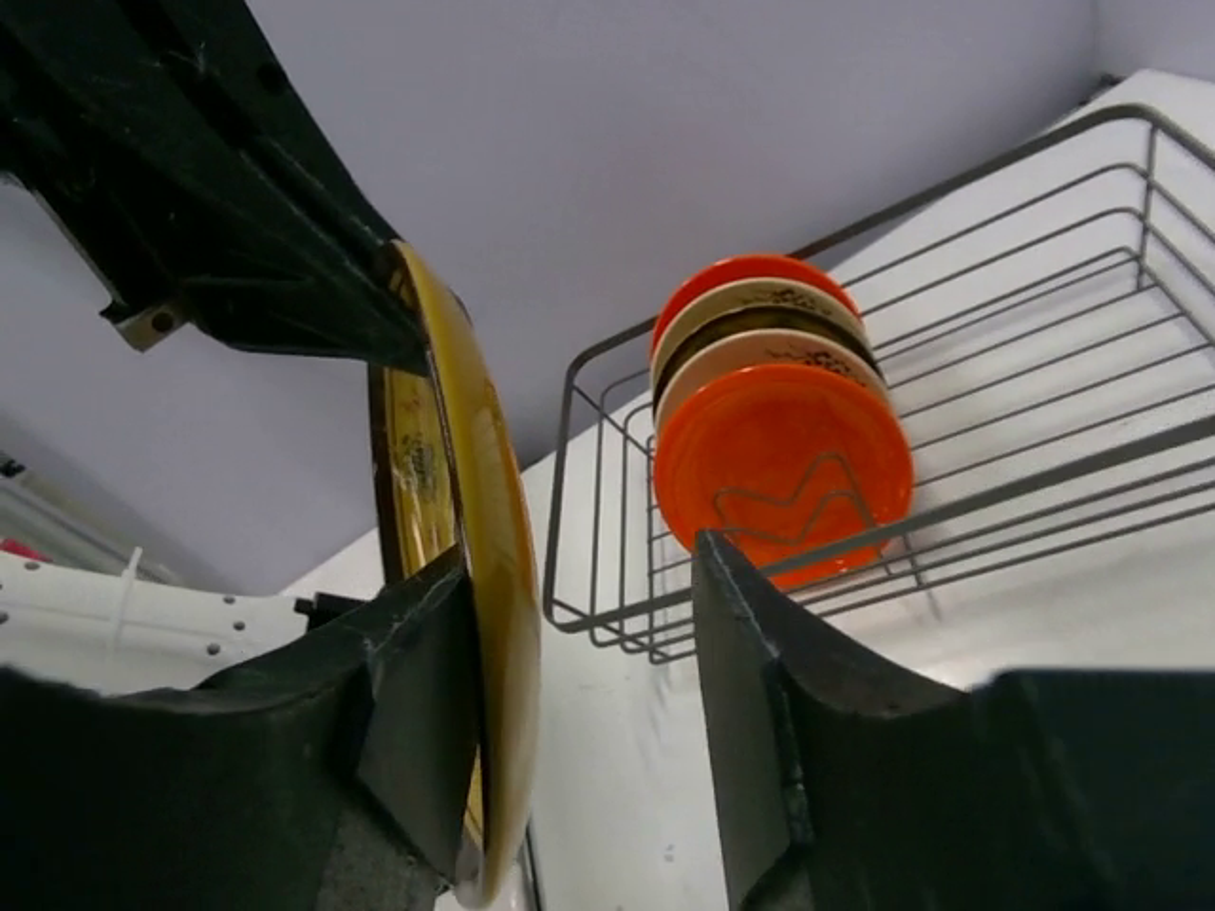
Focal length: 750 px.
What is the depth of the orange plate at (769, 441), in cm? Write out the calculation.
True size ≈ 14.4 cm
Edge pixels: (660, 499), (895, 418)
Size in pixels = √((895 - 660)² + (499 - 418)²) = 249 px
Distance = focal length × true size / size in pixels = 750 × 14.4 / 249 = 43.4 cm
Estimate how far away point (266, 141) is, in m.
0.187
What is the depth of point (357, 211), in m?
0.193
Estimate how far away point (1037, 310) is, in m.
0.518
